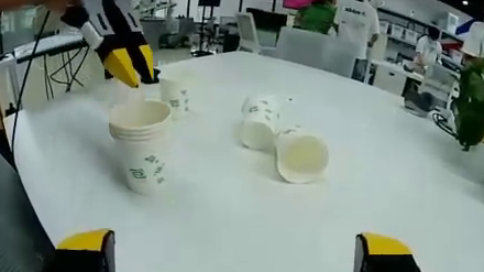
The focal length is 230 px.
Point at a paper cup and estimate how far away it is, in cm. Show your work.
Location: (260, 110)
Endpoints: (260, 97), (260, 149)
Span in pixels = 149 − 97 = 52 px
Actual span ≈ 8.9 cm
Depth = focal length × actual span ÷ span in pixels = 230 × 8.9 ÷ 52 = 39.4 cm
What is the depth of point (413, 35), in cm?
340.5
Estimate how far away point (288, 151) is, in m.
0.297
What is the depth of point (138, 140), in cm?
22.1
